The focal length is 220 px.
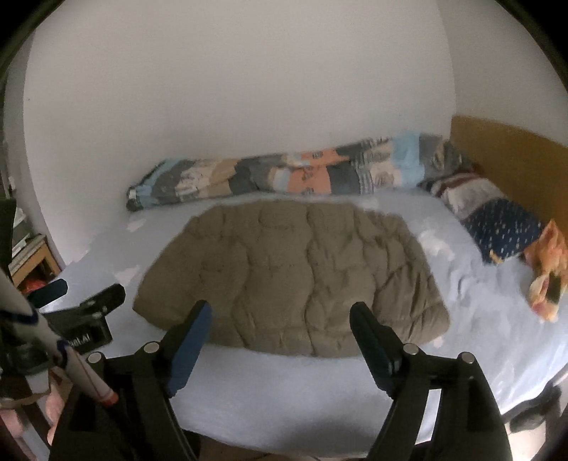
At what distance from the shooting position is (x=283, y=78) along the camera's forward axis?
1019mm

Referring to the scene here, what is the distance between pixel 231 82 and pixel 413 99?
113.6cm

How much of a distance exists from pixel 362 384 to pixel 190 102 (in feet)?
5.366

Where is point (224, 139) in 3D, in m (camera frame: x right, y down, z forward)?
(-0.364, -0.686, 1.283)

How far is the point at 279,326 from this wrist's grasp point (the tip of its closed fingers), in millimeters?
156

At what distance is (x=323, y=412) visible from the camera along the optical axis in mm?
224

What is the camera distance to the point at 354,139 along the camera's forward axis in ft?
3.843

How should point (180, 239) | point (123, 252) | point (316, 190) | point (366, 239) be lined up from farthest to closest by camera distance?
point (316, 190), point (123, 252), point (180, 239), point (366, 239)

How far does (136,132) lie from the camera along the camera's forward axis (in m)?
0.969

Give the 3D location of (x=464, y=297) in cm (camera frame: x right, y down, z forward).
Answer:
(38.2, 11.0, 32.3)

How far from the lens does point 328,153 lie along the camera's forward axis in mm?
956

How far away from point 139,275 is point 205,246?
0.916 feet

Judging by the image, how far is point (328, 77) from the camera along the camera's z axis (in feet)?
3.210

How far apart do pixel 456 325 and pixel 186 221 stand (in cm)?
88.0

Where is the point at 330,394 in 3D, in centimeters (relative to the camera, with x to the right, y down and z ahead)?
(7.0, 20.7, 24.5)

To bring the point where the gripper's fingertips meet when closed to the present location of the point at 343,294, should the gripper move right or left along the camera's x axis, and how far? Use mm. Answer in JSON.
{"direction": "right", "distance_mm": 84}

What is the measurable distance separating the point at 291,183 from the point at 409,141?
568 millimetres

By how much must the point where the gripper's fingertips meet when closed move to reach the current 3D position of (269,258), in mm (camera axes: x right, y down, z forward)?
(-18, -14, 210)

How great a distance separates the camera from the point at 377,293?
0.958ft

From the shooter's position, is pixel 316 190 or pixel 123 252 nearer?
pixel 123 252

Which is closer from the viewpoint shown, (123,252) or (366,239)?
(366,239)

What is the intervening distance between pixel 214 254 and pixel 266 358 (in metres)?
0.203

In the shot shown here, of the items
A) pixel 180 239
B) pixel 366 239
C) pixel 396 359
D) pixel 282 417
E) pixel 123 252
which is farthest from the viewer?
pixel 123 252

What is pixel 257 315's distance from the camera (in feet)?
0.911

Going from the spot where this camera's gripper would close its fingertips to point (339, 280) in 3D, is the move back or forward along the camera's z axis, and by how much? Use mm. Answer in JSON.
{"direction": "forward", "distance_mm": 171}

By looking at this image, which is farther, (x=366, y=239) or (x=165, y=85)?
(x=165, y=85)

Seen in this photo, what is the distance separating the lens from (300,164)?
916 millimetres
